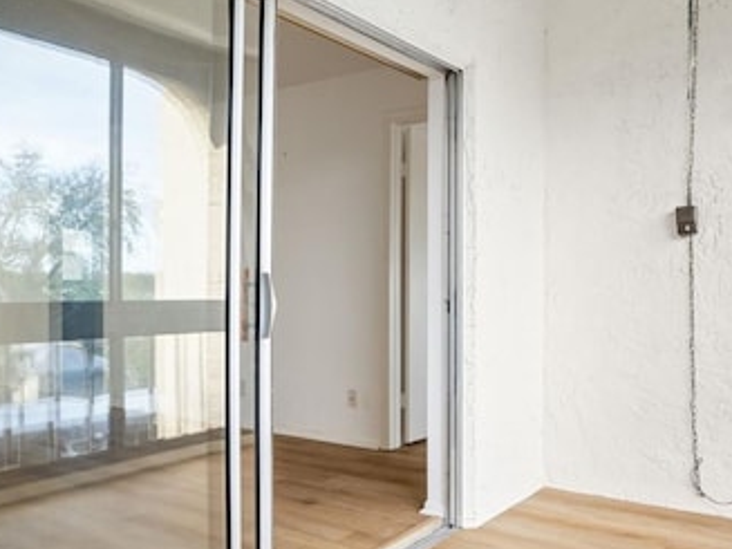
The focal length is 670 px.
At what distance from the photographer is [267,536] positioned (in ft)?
6.98

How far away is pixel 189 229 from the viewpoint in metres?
1.97

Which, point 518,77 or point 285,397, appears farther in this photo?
point 285,397

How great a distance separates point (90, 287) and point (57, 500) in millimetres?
488

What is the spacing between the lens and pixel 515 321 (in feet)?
10.6

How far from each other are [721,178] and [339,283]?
2.63 m

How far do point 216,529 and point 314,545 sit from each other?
0.90m

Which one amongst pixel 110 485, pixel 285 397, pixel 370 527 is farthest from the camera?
pixel 285 397

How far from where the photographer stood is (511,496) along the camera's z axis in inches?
125

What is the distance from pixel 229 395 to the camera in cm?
203

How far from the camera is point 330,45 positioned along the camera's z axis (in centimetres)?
420

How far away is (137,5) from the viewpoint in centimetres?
184

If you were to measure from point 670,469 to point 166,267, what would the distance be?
2.43 metres

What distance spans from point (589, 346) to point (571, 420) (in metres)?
0.40

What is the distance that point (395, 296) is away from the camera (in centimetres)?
441

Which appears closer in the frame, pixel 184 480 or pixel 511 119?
pixel 184 480

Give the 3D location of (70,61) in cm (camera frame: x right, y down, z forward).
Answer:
(-66, -48, 170)

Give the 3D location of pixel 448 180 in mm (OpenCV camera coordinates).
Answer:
(387, -422, 3027)

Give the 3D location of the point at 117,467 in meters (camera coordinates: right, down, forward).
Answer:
(-0.59, 0.48, 1.78)

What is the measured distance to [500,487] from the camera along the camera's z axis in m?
3.09

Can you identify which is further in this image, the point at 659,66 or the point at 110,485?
the point at 659,66

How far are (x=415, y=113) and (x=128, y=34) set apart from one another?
2.80 m

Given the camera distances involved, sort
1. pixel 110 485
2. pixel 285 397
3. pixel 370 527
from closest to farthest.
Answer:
pixel 110 485
pixel 370 527
pixel 285 397
